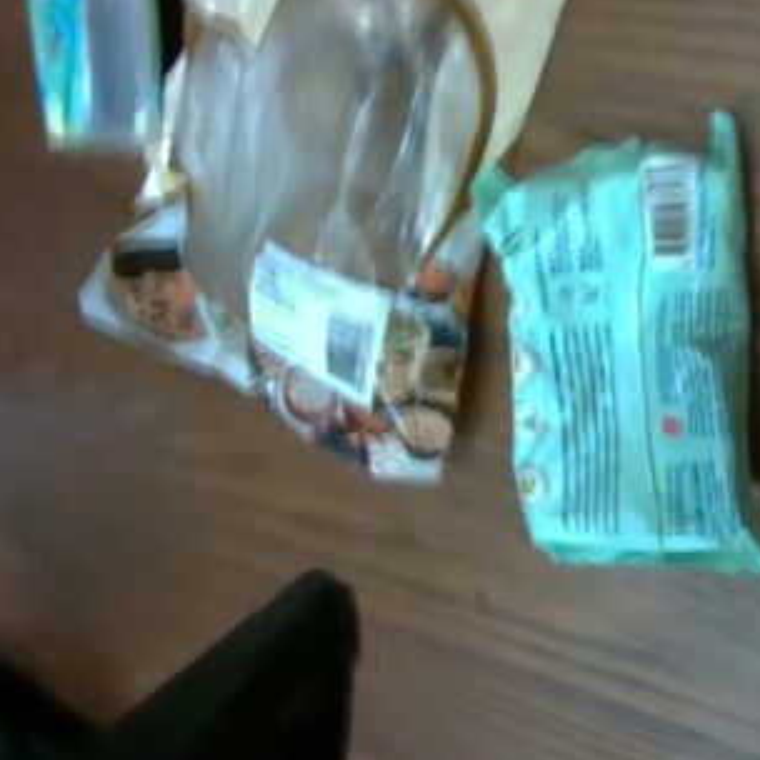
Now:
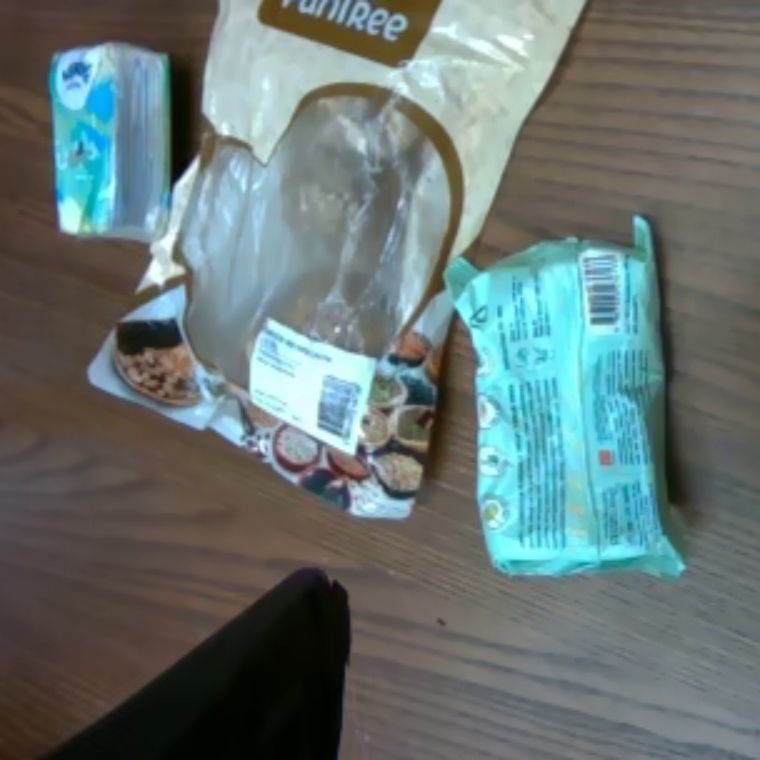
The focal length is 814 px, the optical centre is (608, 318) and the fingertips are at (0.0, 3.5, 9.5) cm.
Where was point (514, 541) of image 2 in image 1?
[555, 521]
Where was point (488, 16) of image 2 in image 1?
out of view
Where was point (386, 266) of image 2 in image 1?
[401, 177]
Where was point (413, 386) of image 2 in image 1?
[437, 325]
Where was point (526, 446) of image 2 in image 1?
[571, 405]
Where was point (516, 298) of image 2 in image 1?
[558, 219]
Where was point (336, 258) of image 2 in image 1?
[338, 167]
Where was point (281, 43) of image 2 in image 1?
out of view
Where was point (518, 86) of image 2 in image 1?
out of view
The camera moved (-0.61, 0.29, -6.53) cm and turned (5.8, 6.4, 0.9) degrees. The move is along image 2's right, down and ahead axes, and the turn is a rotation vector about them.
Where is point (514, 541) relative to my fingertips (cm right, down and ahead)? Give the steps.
Match in image 1: (555, 521)
Lens distortion: small
With the camera's turn undone = (555, 521) rotated by (-5.8, -6.4, -0.9) degrees = (463, 616)
Shift in y = 616 - 541 = 75 px
Pixels from centre = 616 - 318 = 298 px
Depth = (focal length * move down - pixels from centre * move ahead) / shift = (814 * 0.29 - 298 * (-6.53)) / 75 = (236.06 - (-1945.94)) / 75 = 2182 / 75 = 29.1 cm
Right of the camera = (x - centre x) * depth / focal length = (514 - 608) * 29.1 / 814 = -3.4 cm
Down from the camera = (y - centre y) * depth / focal length = (541 - 318) * 29.1 / 814 = 8.0 cm
Offset = (right, down, depth) - fingertips = (-3.4, 8.0, 29.1) - (0.0, 3.5, 9.5) = (-3.4, 4.5, 19.6) cm
Between the fingers? no
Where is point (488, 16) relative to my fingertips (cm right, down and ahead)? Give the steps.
Match in image 1: out of view, so can't triangulate
Depth ≈ 28.0 cm
Right of the camera = (x - centre x) * depth / focal length = (488 - 608) * 28.0 / 814 = -4.1 cm
Down from the camera = (y - centre y) * depth / focal length = (16 - 318) * 28.0 / 814 = -10.4 cm
Offset = (right, down, depth) - fingertips = (-4.1, -10.4, 28.0) - (0.0, 3.5, 9.5) = (-4.1, -13.9, 18.5) cm
Between the fingers? no
